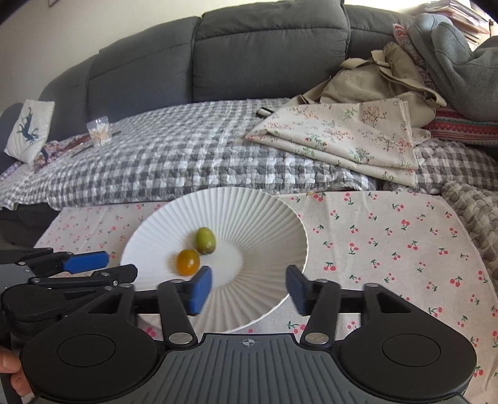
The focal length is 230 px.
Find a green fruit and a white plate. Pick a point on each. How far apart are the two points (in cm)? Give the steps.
Green fruit: at (204, 237), depth ≈ 27.5 cm
White plate: at (260, 235), depth ≈ 28.0 cm
Gap across the image ≈ 6.7 cm
Depth gap = 28.0 - 27.5 = 0.5 cm
Distance = sqrt(gap across the image^2 + depth gap^2) = sqrt(6.7^2 + 0.5^2) = 6.7 cm
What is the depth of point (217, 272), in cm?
26.4
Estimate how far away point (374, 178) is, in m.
0.336
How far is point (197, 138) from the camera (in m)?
0.450
